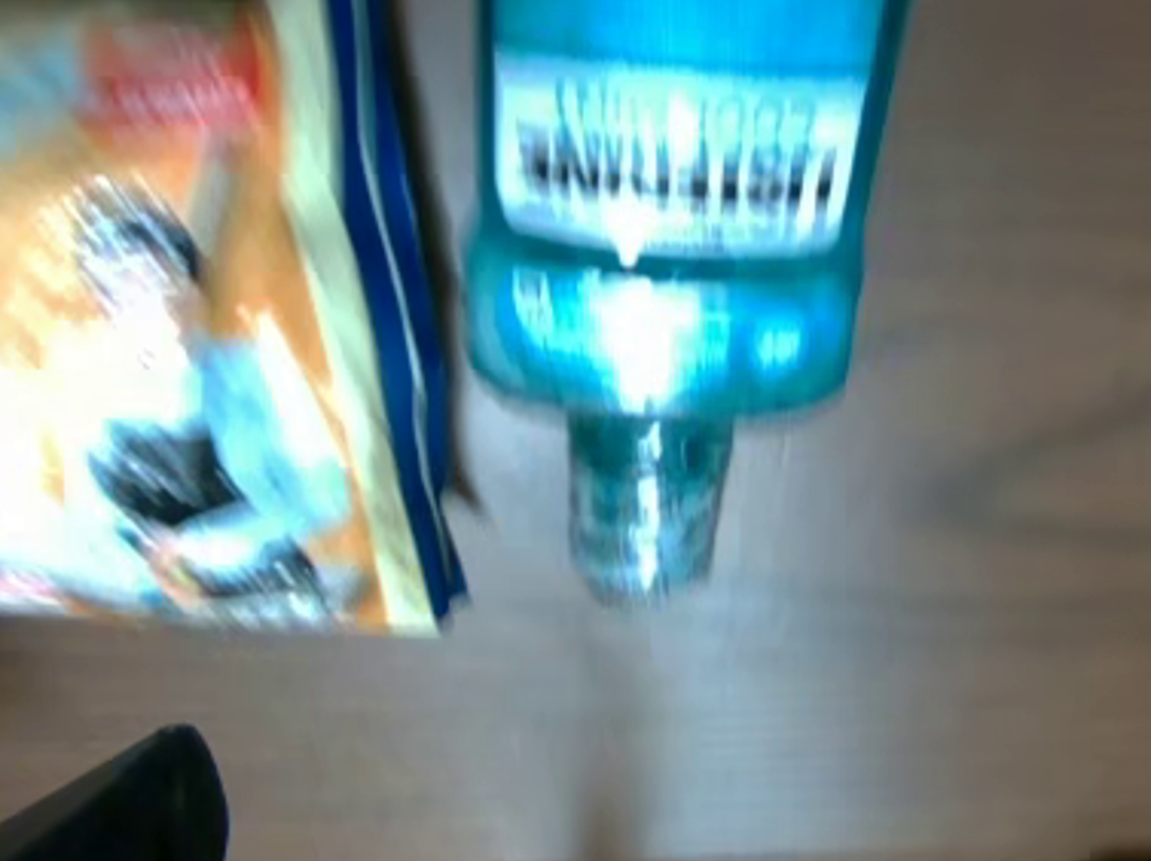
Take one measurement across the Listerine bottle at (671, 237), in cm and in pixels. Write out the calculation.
Physical span ≈ 6.4 cm
Endpoints: (479, 230), (863, 244)
Apparent span = √((863 - 479)² + (244 - 230)²) = 384 px
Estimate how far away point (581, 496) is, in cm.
19.2
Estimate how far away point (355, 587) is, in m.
0.20
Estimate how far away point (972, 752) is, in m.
0.29
